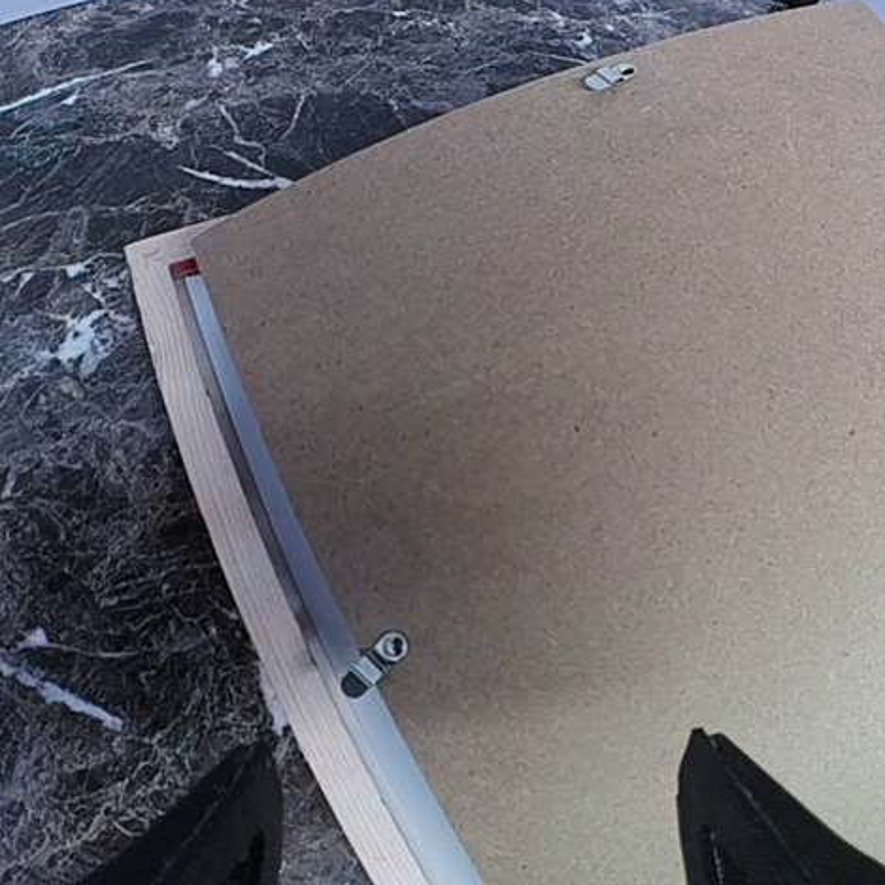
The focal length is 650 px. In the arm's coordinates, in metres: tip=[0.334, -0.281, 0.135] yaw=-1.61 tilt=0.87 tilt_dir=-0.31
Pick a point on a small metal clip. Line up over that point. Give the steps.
Small metal clip: at (393, 648)
Where the gripper would land: (379, 738)
Gap right in the image ≈ -0.001 m
Gap up in the image ≈ 0.027 m
Image right, in the arm's axes = (cos(yaw), sin(yaw)) = (cos(-1.61), sin(-1.61)) = (-0.039, -0.999)
Image up, in the arm's axes = (-sin(yaw), cos(yaw)) = (0.999, -0.039)
Move = gap right × image right + gap up × image up = -0.001 × (-0.039, -0.999) + 0.027 × (0.999, -0.039) = (0.027, 0.000) m
Goal = tip + move = (0.334, -0.281) + (0.027, 0.000) = (0.361, -0.281) m
Distance to move = √(0.027² + 0.000²) = 0.027 m
Lined up before moving (within 0.02 m)? 0.027 ≥ 0.02, so no
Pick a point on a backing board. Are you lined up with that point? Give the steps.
Backing board: at (653, 380)
Where the gripper would land: (379, 738)
Gap right in the image ≈ 0.065 m
Gap up in the image ≈ 0.099 m
Image right, in the arm's axes = (cos(yaw), sin(yaw)) = (cos(-1.61), sin(-1.61)) = (-0.039, -0.999)
Image up, in the arm's axes = (-sin(yaw), cos(yaw)) = (0.999, -0.039)
Move = gap right × image right + gap up × image up = 0.065 × (-0.039, -0.999) + 0.099 × (0.999, -0.039) = (0.096, -0.069) m
Goal = tip + move = (0.334, -0.281) + (0.096, -0.069) = (0.430, -0.350) m
Distance to move = √(0.096² + (-0.069)²) = 0.118 m
Lined up (within 0.02 m)? 0.118 ≥ 0.02, so no
